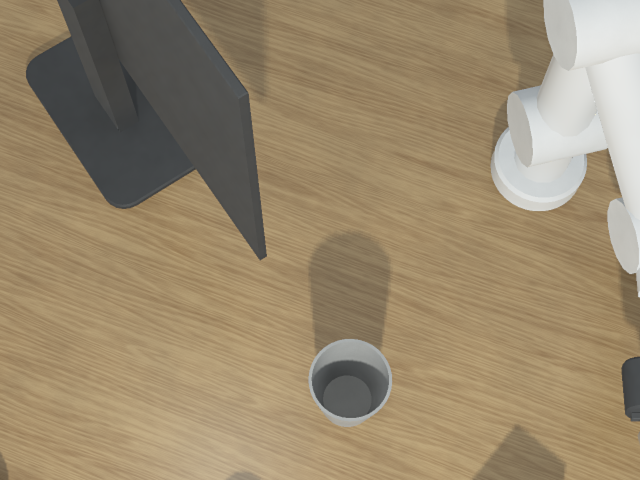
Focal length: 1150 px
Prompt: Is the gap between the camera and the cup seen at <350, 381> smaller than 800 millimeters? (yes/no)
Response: no

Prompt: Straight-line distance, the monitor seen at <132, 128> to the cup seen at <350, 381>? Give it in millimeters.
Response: About 376 millimeters.

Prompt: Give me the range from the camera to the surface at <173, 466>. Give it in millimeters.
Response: Somewhere near 1184 millimeters.

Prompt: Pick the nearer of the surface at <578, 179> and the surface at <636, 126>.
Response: The surface at <636, 126>, it seems.

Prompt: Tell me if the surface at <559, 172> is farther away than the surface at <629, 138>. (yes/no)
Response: yes

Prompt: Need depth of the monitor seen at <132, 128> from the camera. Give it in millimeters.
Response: Roughly 1296 millimeters from the viewpoint.

